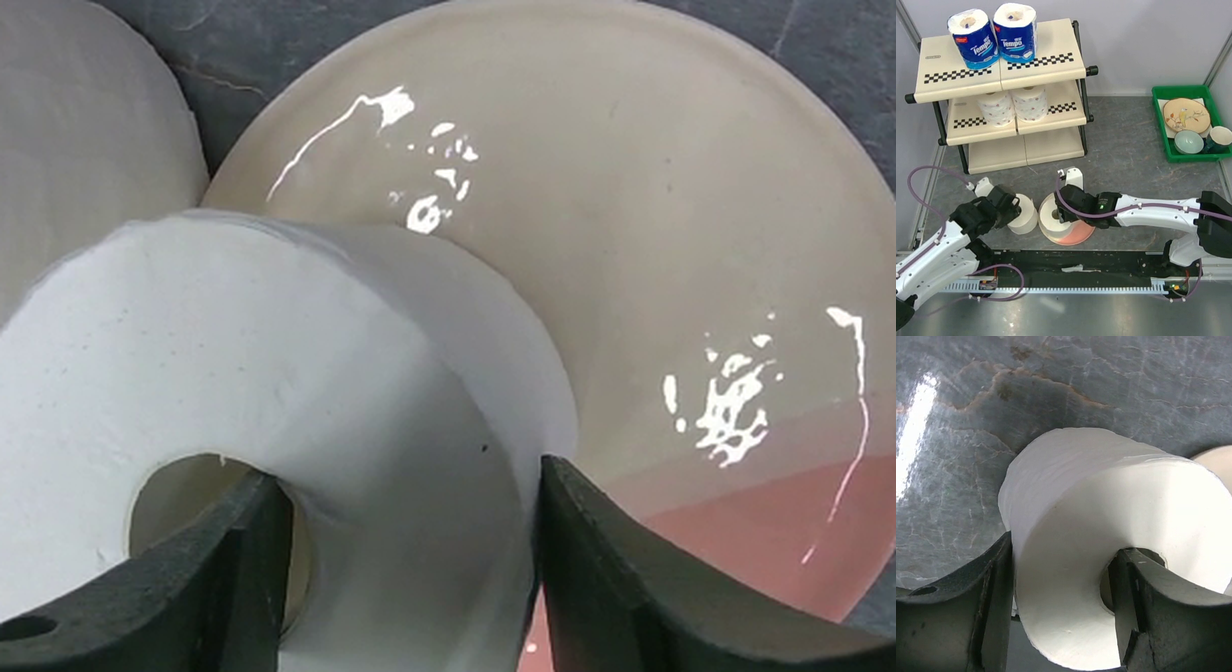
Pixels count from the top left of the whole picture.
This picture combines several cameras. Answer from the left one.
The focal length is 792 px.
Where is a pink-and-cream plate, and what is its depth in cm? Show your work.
Pixel: (692, 243)
Edges: (560, 354), (774, 63)
Apparent size = sqrt((774 - 560)**2 + (354 - 63)**2) = 361 px
Actual size ~ 9.0 cm
Distance from the camera = focal length * actual size / apparent size = 792 * 9.0 / 361 = 19.7 cm
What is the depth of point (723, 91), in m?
0.198
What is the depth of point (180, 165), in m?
0.222
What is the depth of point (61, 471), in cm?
13.7
